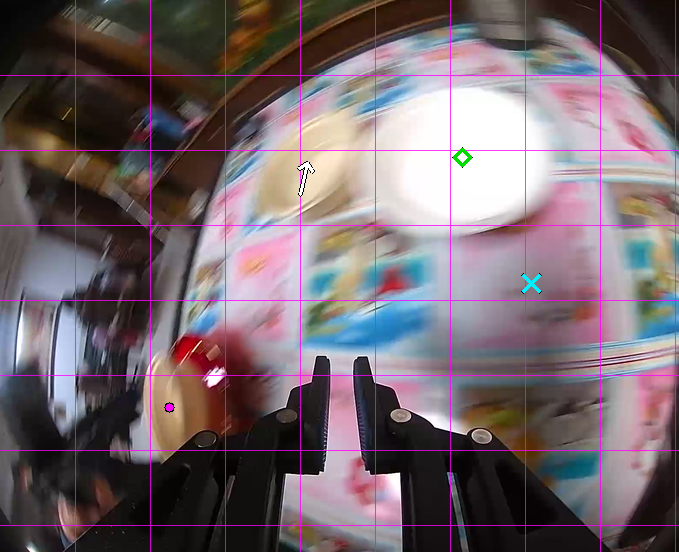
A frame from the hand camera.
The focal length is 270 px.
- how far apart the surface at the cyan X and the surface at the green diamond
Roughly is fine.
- 127 millimetres.
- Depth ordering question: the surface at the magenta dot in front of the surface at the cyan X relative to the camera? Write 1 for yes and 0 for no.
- 0
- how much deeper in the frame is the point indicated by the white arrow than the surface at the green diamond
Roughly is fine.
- 121 millimetres.
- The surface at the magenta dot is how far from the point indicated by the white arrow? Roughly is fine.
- 381 millimetres.
